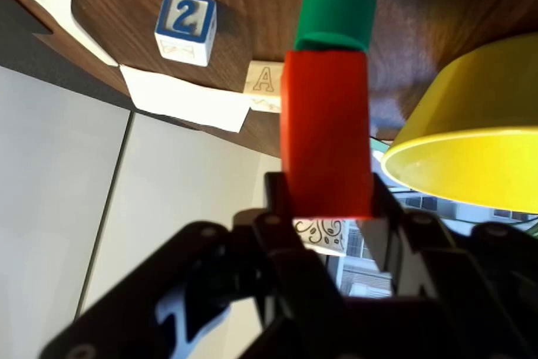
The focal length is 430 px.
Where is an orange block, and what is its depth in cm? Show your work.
Pixel: (324, 78)
Edge pixels: (323, 51), (328, 217)
Apparent size = sqrt((328 - 323)^2 + (217 - 51)^2) = 166 px
True size ≈ 5.9 cm
Depth = focal length * true size / apparent size = 430 * 5.9 / 166 = 15.3 cm
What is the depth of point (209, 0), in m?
0.253
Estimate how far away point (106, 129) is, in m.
1.671
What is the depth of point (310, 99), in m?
0.153
